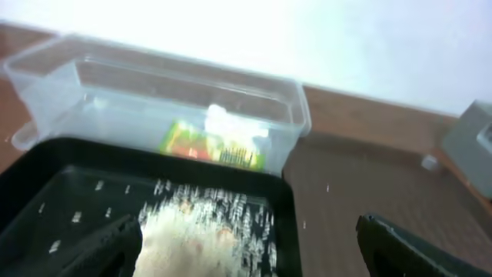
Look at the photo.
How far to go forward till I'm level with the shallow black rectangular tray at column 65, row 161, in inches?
6.6
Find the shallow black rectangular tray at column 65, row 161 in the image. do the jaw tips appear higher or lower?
lower
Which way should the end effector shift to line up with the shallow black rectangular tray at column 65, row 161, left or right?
left
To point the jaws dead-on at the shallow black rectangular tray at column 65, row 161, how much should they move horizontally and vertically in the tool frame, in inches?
left: 8.0 / down: 2.8
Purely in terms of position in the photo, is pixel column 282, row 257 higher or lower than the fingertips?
lower
